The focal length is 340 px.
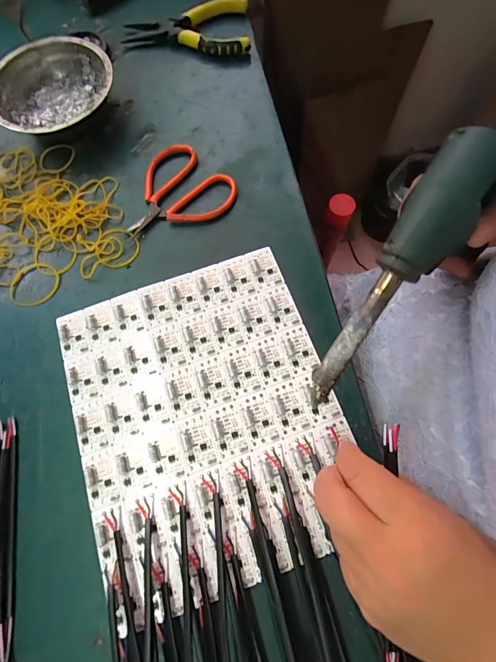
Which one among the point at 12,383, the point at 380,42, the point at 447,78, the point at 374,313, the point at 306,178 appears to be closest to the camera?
the point at 374,313

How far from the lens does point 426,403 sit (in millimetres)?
254

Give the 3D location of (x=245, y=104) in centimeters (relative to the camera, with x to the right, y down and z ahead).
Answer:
(-0.3, -24.7, 35.2)

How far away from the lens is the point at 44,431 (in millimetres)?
268

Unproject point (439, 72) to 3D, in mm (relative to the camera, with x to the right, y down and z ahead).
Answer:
(440, -597, 757)

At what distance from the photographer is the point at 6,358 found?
0.937 ft

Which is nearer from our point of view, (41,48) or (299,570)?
(299,570)

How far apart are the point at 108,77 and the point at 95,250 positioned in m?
0.18

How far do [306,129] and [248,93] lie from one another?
54.9 centimetres

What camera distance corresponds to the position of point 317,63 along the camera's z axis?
0.64m

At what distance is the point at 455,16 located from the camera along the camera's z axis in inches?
24.85

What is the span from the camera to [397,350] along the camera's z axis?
0.29m

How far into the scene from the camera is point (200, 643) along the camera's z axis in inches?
9.06

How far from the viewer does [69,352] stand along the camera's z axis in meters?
0.29

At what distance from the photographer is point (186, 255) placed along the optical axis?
31.2 centimetres

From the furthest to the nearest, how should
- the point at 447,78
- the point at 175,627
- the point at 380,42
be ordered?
the point at 447,78
the point at 380,42
the point at 175,627

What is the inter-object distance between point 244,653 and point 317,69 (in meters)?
0.86

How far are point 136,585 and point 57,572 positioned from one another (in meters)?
0.06

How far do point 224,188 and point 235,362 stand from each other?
177 millimetres

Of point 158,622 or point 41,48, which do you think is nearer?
point 158,622

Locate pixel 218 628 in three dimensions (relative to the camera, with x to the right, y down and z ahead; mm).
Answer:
(-20, 193, 233)

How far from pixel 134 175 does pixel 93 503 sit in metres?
0.30
